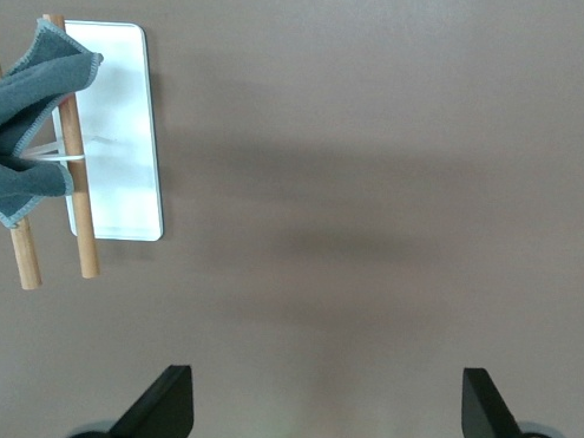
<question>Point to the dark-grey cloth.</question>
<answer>18,139</answer>
